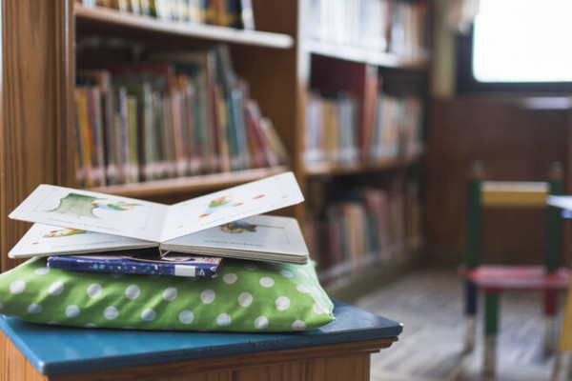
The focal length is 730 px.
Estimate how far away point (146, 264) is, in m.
0.894
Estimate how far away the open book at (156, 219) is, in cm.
96.1
